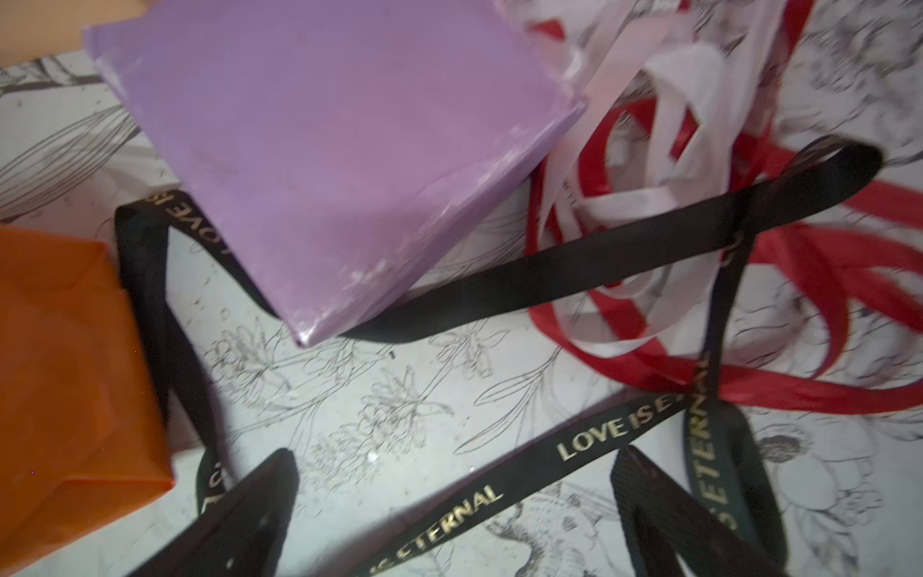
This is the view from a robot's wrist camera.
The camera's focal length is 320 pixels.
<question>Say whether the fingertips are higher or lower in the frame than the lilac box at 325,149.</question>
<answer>lower</answer>
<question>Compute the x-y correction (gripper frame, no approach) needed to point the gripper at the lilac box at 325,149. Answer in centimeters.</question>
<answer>left by 4.6cm; up by 7.6cm</answer>
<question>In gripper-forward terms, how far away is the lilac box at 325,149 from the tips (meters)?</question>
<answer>0.060m</answer>
